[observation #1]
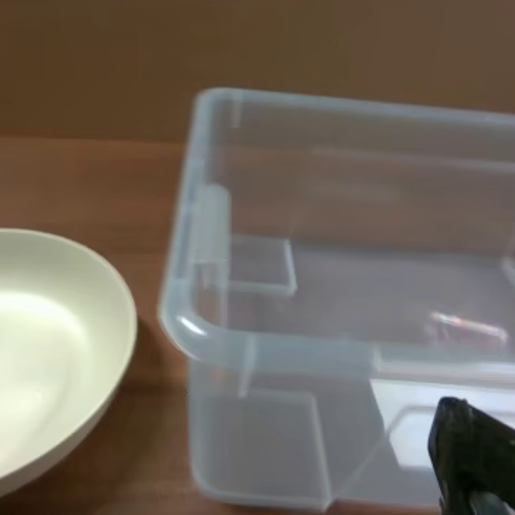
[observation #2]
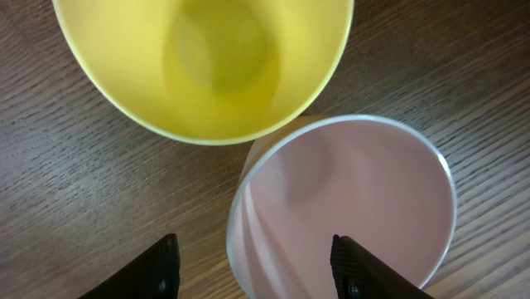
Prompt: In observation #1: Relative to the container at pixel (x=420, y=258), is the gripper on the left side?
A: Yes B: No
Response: A

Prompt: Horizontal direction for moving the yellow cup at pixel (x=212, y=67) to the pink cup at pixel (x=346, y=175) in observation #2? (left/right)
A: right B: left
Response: A

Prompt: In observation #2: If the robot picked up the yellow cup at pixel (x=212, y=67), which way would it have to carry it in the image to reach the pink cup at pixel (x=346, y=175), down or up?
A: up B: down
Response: B

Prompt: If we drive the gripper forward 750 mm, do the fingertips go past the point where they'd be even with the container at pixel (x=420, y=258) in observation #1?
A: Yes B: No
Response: A

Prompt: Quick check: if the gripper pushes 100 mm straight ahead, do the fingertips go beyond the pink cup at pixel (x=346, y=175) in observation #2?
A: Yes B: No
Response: A

